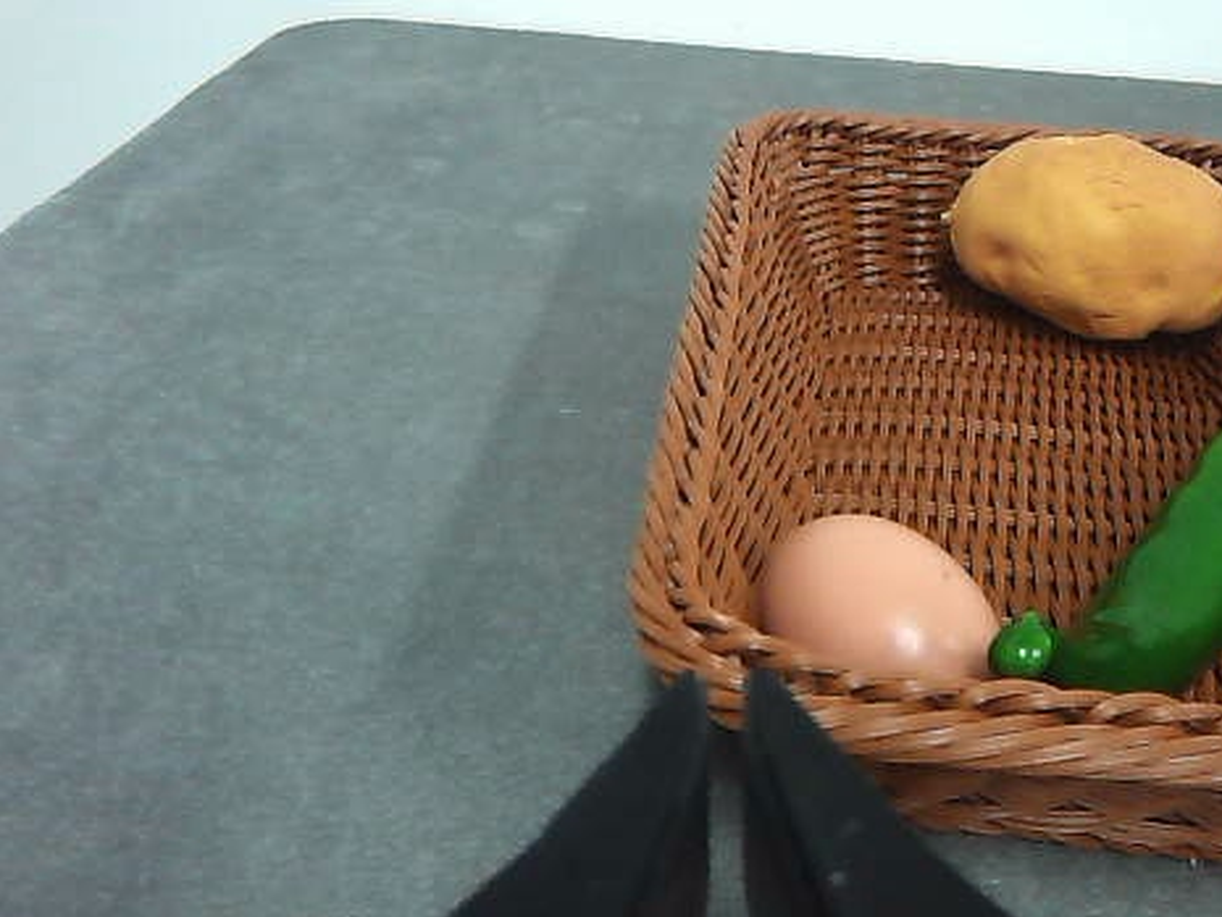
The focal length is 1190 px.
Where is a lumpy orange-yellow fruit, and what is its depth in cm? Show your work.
Position in the image: (1107, 235)
Opposite edges: (1057, 324), (1145, 148)
Apparent size = √((1145 − 1057)² + (324 − 148)²) = 197 px
Actual size ≈ 6.3 cm
Depth = focal length × actual size ÷ apparent size = 1190 × 6.3 ÷ 197 = 38.1 cm
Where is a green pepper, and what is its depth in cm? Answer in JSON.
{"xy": [1194, 576], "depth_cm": 26.5}
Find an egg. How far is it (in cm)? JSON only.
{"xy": [860, 589], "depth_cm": 24.3}
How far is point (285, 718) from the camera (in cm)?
26.6
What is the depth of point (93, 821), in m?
0.241
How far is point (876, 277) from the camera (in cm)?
43.9
